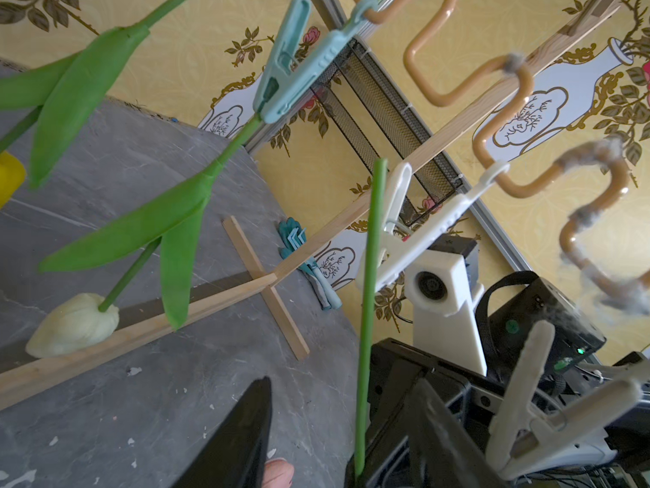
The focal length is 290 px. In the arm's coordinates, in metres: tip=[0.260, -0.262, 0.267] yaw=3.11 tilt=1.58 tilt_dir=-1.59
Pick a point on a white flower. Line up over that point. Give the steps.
White flower: pixel (72, 326)
Where the gripper would land: below the picture
Offset right in the picture ≈ -0.076 m
Offset up in the picture ≈ 0.074 m
Picture right, in the arm's axes = (cos(yaw), sin(yaw)) = (cos(3.11), sin(3.11)) = (-1.000, 0.032)
Picture up, in the arm's axes = (-sin(yaw), cos(yaw)) = (-0.032, -1.000)
Move = offset right · picture right + offset up · picture up = -0.076 · (-1.000, 0.032) + 0.074 · (-0.032, -1.000) = (0.074, -0.076) m
Goal = tip + move = (0.260, -0.262) + (0.074, -0.076) = (0.334, -0.338) m
Distance to move = √(0.074² + (-0.076)²) = 0.106 m
Already lined up (within 0.02 m)? 0.106 ≥ 0.02, so no
